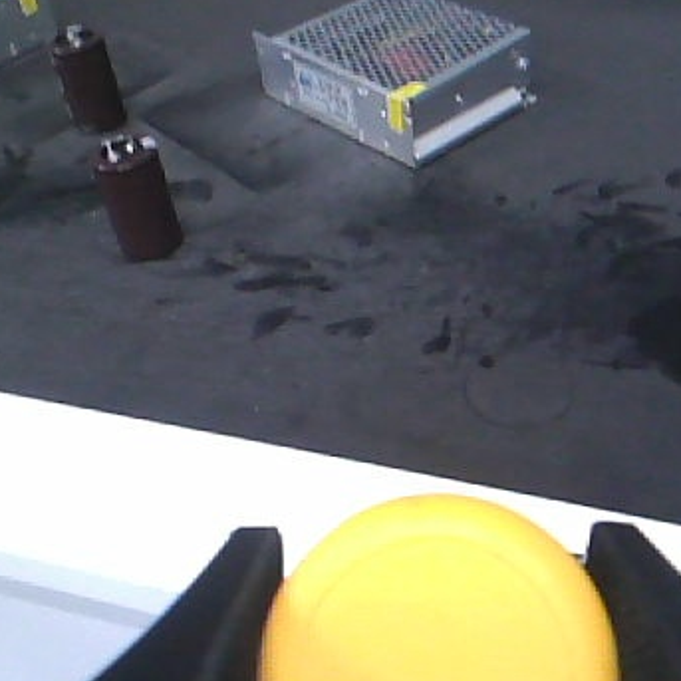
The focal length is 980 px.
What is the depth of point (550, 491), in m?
0.346
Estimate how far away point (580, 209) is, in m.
0.475
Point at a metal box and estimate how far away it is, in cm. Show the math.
Location: (406, 68)
Opposite edges: (304, 110), (527, 31)
Span in pixels = √((527 - 304)² + (110 - 31)²) = 237 px
Physical span ≈ 12.9 cm
Distance from the camera = focal length · physical span / span in pixels = 980 · 12.9 / 237 = 53.3 cm
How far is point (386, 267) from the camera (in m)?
0.448
